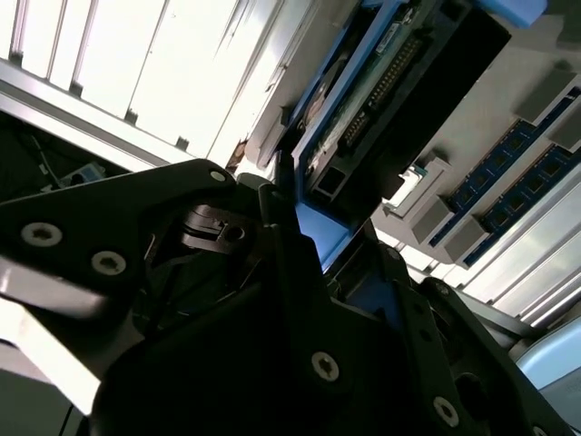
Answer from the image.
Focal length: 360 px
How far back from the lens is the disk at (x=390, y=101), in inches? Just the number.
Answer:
4.1
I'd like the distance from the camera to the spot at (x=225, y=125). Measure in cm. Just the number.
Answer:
26.0
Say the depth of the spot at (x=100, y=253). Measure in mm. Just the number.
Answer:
66
